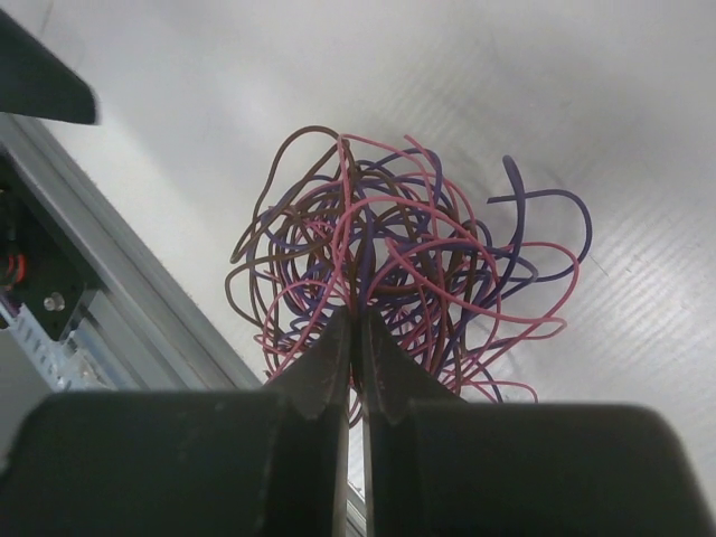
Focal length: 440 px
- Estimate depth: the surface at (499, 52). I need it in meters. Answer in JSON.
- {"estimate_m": 0.185}
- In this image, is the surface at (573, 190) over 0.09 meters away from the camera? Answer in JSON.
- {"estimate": true}
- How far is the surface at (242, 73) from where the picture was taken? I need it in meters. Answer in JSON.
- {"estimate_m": 0.232}
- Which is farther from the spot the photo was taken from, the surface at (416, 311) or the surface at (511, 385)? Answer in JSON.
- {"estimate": "surface at (511, 385)"}
